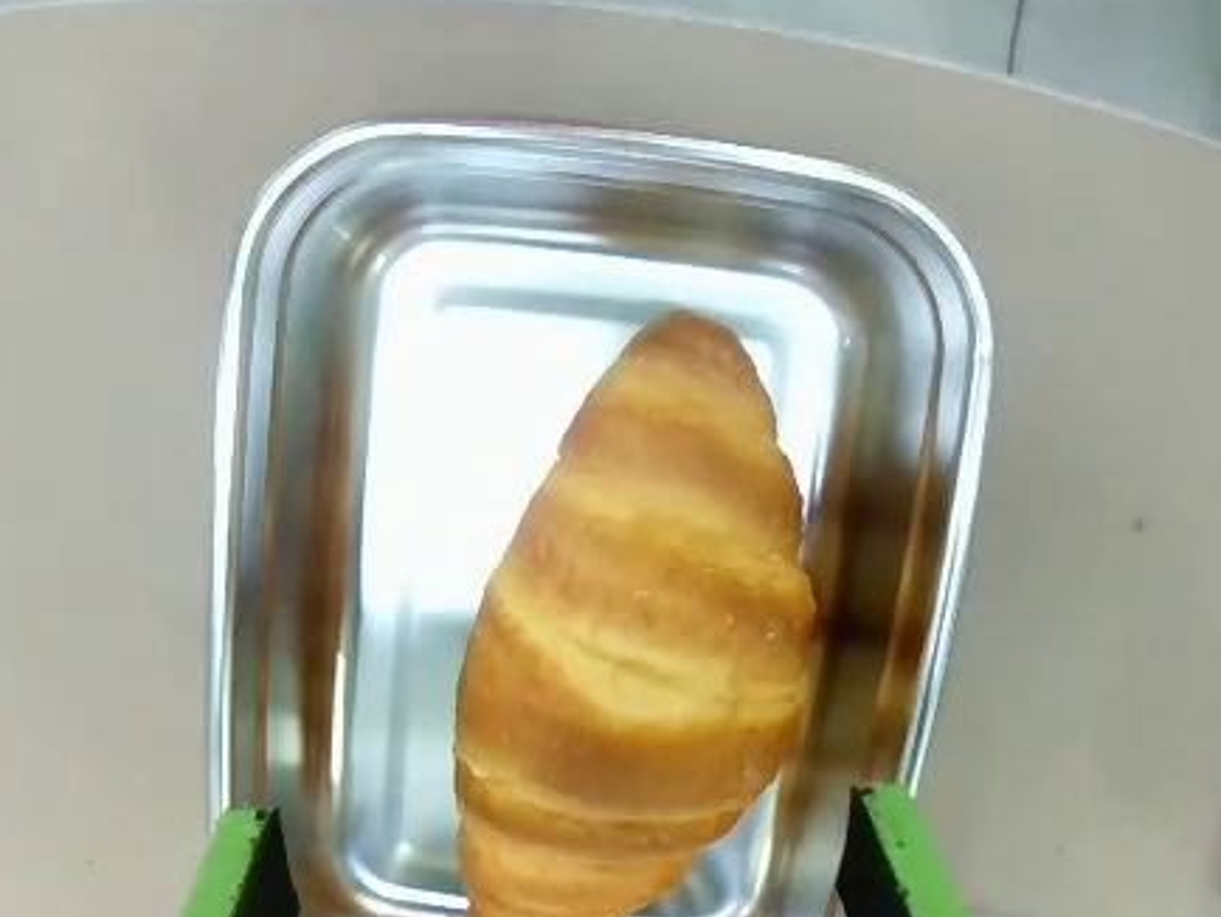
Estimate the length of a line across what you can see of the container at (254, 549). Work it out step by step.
True span ≈ 12.7 cm
Edges: (214, 585), (946, 652)
Span in pixels = sqrt((946 - 214)^2 + (652 - 585)^2) = 735 px
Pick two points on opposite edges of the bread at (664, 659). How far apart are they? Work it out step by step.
True span ≈ 6.5 cm
Edges: (477, 622), (814, 689)
Span in pixels = sqrt((814 - 477)^2 + (689 - 622)^2) = 344 px
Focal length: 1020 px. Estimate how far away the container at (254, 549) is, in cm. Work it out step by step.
Depth = focal length * true span / span in pixels = 1020 * 12.7 / 735 = 17.6 cm
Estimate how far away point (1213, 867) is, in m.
0.226
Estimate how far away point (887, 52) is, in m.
0.195
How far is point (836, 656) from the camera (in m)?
0.206
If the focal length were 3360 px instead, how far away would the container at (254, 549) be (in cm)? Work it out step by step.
Depth = focal length * true span / span in pixels = 3360 * 12.7 / 735 = 58.1 cm
